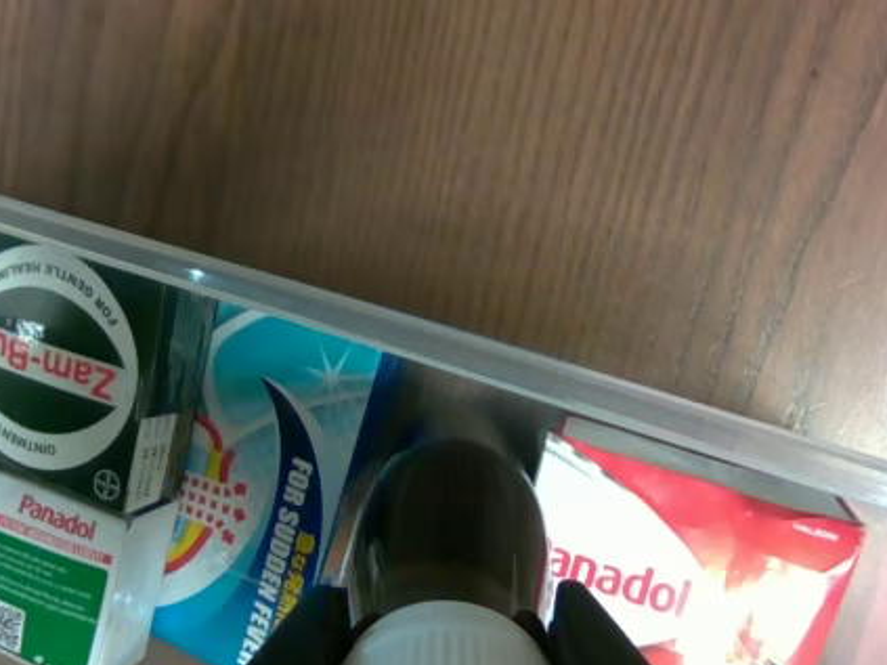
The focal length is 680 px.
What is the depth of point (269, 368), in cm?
18.2
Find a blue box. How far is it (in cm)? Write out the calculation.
Position in the image: (294, 391)
Endpoints: (213, 663), (311, 329)
Size in pixels = √((311 - 213)² + (663 - 329)²) = 348 px
Physical size ≈ 10.0 cm
Depth = focal length × physical size / size in pixels = 680 × 10.0 / 348 = 19.5 cm
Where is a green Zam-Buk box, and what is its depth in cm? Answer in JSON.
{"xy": [76, 338], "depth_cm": 16.6}
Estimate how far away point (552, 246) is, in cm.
18.9
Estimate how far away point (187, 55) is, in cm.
21.3
